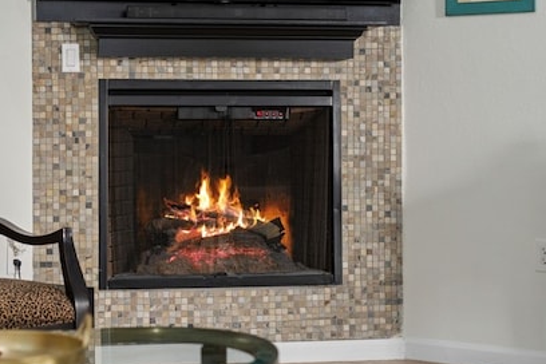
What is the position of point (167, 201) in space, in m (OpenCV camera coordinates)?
(-0.42, 0.08, 4.44)

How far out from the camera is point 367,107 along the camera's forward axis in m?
4.50

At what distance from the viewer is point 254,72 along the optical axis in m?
4.37

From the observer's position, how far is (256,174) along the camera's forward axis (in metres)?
4.49

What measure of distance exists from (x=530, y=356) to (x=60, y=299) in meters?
1.99

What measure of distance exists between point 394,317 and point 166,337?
7.51 ft

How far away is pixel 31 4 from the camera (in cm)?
423

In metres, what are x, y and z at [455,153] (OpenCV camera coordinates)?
(0.73, -0.11, 4.46)

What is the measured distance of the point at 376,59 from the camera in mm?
4501

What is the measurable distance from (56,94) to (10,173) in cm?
35

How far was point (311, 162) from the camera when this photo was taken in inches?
178

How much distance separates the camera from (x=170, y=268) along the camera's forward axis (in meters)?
4.42

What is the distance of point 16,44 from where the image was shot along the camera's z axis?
418 centimetres

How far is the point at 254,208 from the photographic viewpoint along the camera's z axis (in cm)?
451

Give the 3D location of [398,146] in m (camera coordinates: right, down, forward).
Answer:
(0.51, -0.14, 4.54)

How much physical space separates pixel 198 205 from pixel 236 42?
0.68 meters

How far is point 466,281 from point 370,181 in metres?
0.55

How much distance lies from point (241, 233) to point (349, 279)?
473 millimetres
